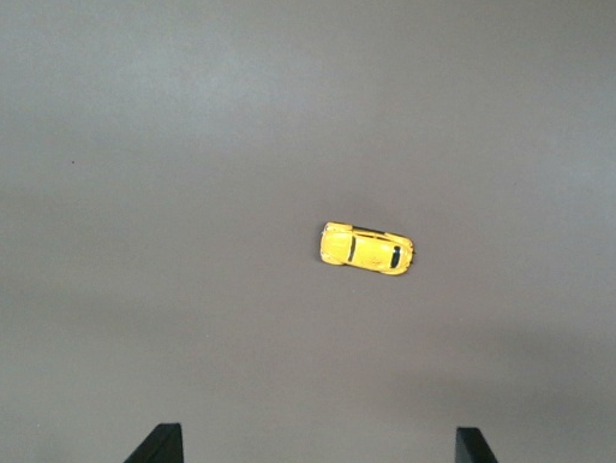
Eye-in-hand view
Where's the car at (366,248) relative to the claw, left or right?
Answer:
right
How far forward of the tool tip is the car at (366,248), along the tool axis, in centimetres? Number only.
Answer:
35.3
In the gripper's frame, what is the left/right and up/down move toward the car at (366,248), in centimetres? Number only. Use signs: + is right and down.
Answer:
2.9, -4.0
